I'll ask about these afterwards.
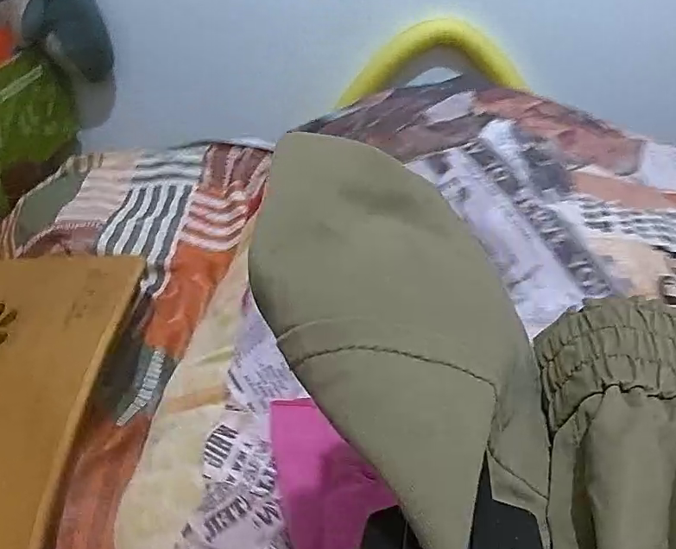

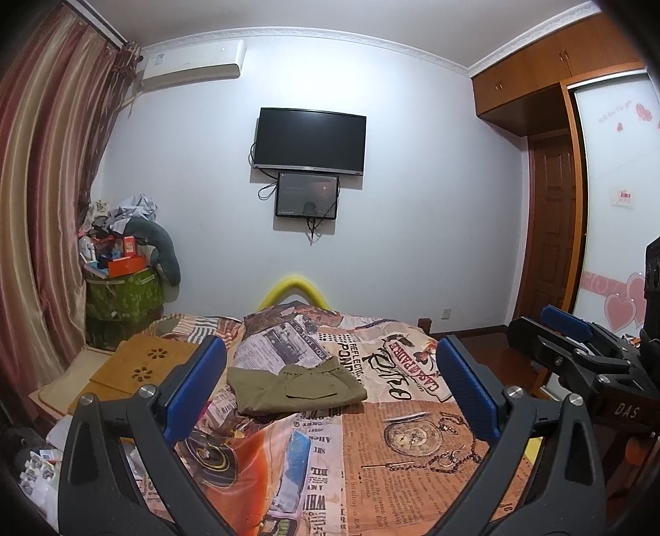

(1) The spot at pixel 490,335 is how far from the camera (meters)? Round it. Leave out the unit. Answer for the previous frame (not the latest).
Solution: 0.12
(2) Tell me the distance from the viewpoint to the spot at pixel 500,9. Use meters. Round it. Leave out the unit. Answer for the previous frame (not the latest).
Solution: 1.13
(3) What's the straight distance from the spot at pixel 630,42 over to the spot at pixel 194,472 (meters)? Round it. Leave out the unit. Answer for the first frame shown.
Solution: 1.36
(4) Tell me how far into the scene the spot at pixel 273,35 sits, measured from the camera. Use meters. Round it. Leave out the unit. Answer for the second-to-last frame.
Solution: 1.23
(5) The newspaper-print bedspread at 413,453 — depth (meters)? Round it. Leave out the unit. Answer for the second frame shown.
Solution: 0.38
